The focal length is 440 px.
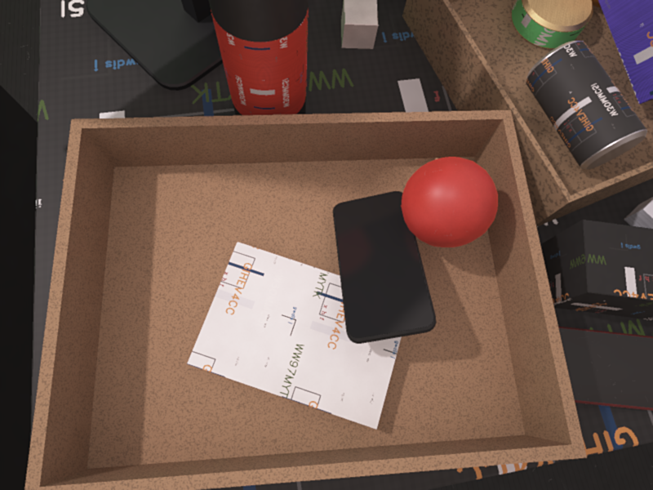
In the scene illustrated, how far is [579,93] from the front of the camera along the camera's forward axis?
447mm

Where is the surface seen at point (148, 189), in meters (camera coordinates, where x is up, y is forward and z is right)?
(0.056, 0.452, -0.181)

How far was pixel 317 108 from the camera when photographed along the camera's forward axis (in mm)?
496

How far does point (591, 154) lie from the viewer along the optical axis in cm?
44.7

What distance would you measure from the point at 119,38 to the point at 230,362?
380 millimetres

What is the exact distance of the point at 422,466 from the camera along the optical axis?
0.322m

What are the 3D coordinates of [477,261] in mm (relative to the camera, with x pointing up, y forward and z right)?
(-17, 449, 153)

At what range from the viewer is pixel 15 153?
39.47 inches

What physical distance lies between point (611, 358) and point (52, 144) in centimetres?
59.6

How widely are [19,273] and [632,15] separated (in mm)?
1131

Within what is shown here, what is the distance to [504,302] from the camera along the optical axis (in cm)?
42.9

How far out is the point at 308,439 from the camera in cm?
38.9

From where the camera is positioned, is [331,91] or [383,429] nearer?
[383,429]

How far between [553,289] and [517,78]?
25.4 cm

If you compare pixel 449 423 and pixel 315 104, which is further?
pixel 315 104

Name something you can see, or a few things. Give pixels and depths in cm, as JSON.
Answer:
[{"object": "block", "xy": [359, 24], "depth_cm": 48.9}, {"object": "phone", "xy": [380, 270], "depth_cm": 39.3}, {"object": "book", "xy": [292, 337], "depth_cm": 39.6}, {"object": "can", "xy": [584, 105], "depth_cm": 44.5}]

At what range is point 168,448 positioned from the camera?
38.1 centimetres
